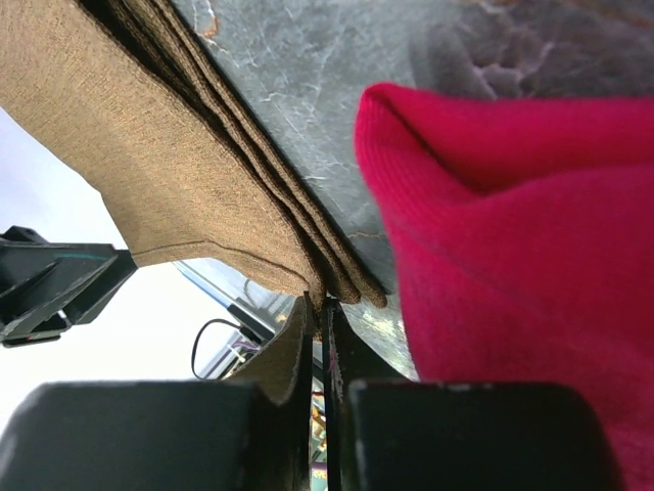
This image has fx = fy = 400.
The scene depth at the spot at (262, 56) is 3.1 inches.
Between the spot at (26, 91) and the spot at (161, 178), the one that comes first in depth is the spot at (161, 178).
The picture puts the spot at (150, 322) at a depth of 26.7 inches.
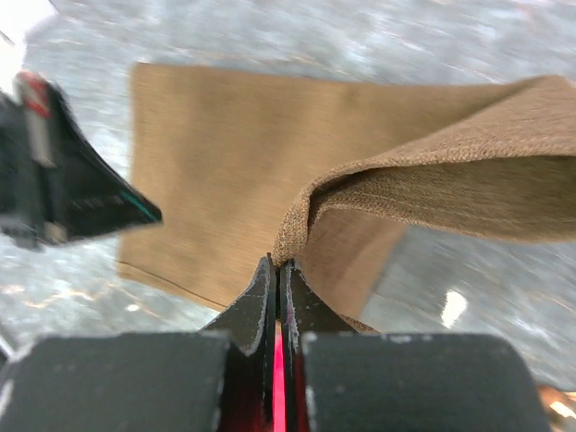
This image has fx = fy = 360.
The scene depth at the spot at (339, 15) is 12.3 inches.
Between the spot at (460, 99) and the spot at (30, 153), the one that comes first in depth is the spot at (30, 153).
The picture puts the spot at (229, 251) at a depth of 14.2 inches.
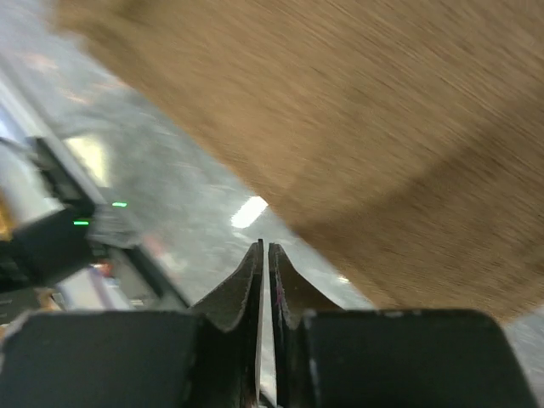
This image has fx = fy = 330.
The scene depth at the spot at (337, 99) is 4.4 inches.
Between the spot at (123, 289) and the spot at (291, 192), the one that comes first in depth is the spot at (291, 192).
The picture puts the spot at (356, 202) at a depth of 4.9 inches.
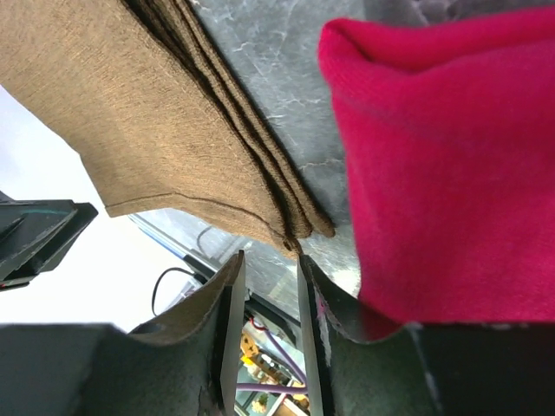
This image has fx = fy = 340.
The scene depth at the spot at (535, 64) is 1.6 inches.
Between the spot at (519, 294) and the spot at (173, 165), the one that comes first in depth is the spot at (519, 294).
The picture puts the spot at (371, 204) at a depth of 2.9 inches.
